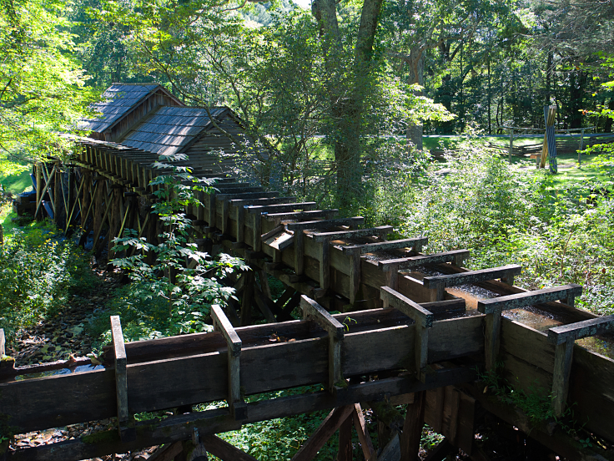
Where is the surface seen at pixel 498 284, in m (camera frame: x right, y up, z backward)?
(1.52, -0.43, -4.29)

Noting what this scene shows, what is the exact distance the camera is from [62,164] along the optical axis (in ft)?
56.6

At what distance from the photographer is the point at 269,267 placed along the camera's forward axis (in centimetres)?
664

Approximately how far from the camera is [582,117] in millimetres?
30972

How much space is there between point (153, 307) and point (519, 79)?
31693 mm

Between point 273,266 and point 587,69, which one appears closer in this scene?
point 273,266

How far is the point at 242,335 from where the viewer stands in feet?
12.3

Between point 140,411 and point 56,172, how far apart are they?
58.4 feet

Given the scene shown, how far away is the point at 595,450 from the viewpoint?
302 cm

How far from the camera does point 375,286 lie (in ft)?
15.9

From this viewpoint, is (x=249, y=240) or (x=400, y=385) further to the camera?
(x=249, y=240)

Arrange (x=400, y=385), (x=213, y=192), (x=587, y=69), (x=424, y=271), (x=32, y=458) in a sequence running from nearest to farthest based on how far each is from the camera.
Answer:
(x=32, y=458), (x=400, y=385), (x=424, y=271), (x=213, y=192), (x=587, y=69)

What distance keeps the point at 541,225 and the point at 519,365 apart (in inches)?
222

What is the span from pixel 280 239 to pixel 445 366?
104 inches

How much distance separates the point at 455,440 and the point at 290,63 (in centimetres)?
802

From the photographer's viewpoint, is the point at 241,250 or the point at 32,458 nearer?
the point at 32,458

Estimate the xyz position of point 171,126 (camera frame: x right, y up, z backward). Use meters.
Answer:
(-3.92, 3.01, -16.43)

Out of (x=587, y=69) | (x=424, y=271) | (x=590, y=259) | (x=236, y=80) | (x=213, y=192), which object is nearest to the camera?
(x=424, y=271)

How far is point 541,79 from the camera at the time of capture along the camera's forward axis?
32.5m

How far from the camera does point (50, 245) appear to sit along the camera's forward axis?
1290cm

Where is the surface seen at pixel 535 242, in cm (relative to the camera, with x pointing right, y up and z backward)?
(295, -16, -695)

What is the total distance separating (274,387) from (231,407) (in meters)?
0.29

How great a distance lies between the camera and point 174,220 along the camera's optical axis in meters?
5.86
